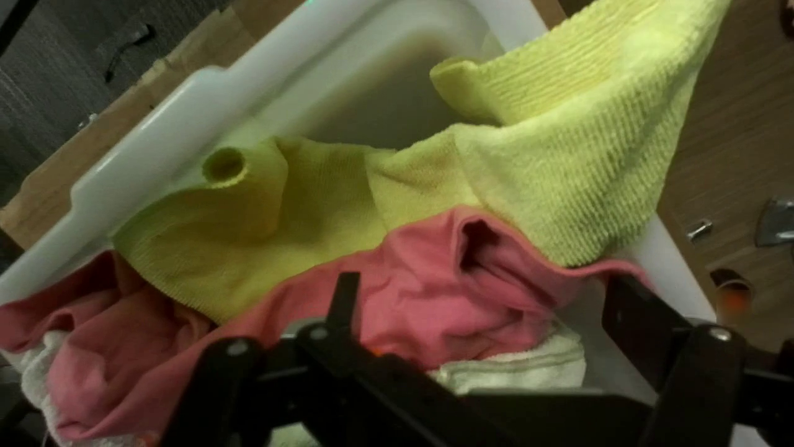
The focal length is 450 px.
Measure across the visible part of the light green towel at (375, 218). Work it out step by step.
Actual span ≈ 21.7 cm
Edges: (175, 298), (690, 93)
Span in pixels = √((690 - 175)² + (298 - 93)²) = 554 px
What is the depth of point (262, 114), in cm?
16.9
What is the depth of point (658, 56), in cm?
11.1
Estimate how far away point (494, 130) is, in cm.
14.5
